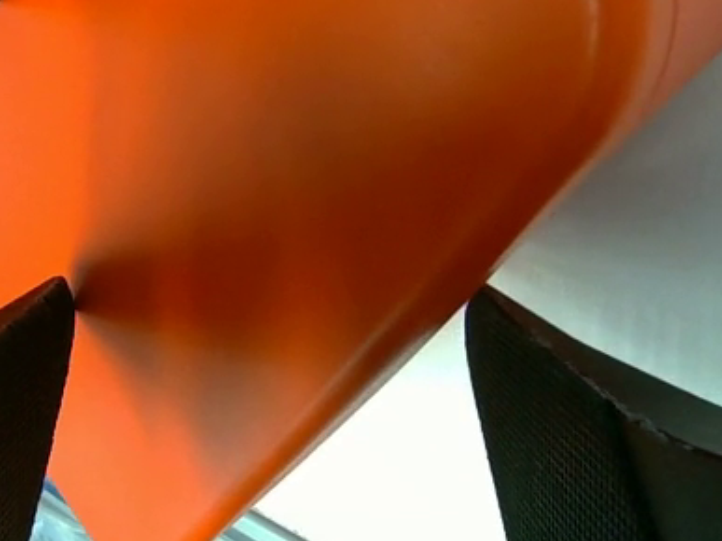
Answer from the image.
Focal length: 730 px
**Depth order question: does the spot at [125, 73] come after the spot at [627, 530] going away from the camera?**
Yes

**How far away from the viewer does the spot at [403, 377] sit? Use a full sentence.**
The camera depth at the spot at [403, 377] is 7.8 in.

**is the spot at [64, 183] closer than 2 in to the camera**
No

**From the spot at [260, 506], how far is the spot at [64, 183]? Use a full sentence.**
The spot at [64, 183] lies at a distance from the spot at [260, 506] of about 6.6 in.

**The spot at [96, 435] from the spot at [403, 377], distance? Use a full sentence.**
The spot at [96, 435] and the spot at [403, 377] sit about 3.1 in from each other.

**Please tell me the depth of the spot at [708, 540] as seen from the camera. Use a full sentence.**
Seen from the camera, the spot at [708, 540] lies at a depth of 2.8 in.

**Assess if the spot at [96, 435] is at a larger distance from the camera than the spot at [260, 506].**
No

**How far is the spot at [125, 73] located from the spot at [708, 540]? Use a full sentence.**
The estimated distance from the spot at [708, 540] to the spot at [125, 73] is 3.8 in.

